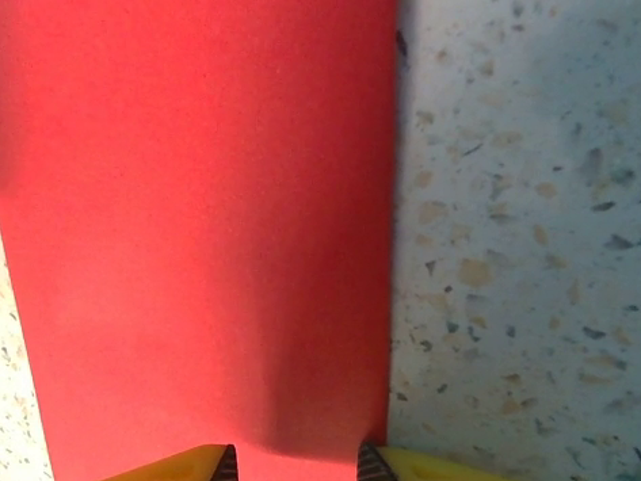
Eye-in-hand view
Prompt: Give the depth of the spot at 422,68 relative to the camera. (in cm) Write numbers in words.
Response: seven centimetres

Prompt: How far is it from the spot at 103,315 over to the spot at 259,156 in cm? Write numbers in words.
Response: six centimetres

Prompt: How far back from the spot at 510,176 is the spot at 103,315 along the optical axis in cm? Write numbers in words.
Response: five centimetres

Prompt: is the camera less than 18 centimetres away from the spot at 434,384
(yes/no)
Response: yes

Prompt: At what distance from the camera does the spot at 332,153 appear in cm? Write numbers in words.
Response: eight centimetres

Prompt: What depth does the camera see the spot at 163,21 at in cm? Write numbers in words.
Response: nine centimetres

